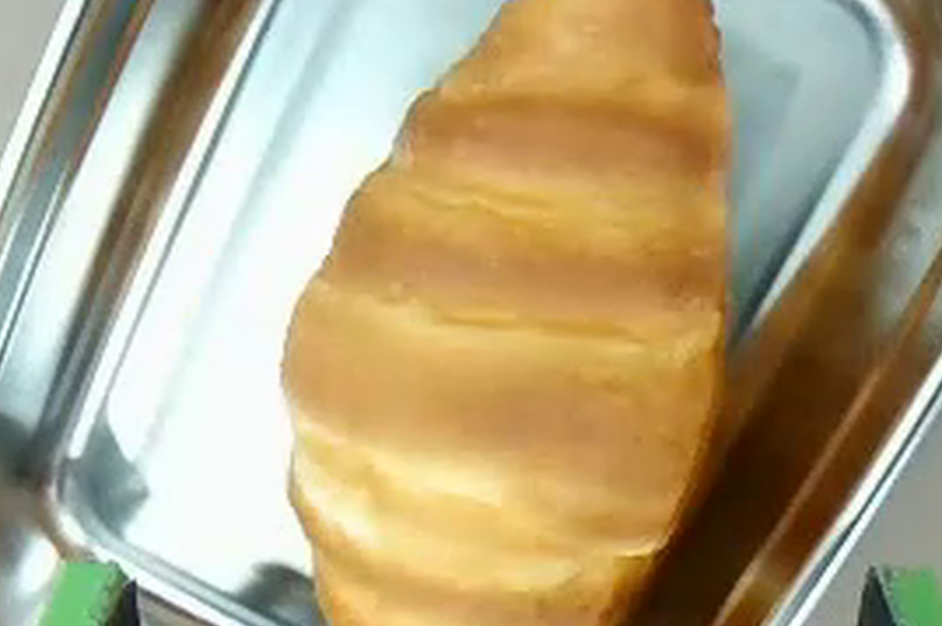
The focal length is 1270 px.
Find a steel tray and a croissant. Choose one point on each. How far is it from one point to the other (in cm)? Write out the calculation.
Steel tray: at (47, 302), depth: about 19.5 cm
Croissant: at (516, 333), depth: about 17.7 cm
Difference across the image: about 7.5 cm
Depth difference = 19.5 - 17.7 = 1.8 cm
Total distance = sqrt(difference across the image^2 + depth difference^2) = sqrt(7.5^2 + 1.8^2) = 7.7 cm
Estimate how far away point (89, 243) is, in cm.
19.8
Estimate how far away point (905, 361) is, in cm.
17.1
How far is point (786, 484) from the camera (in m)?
0.188
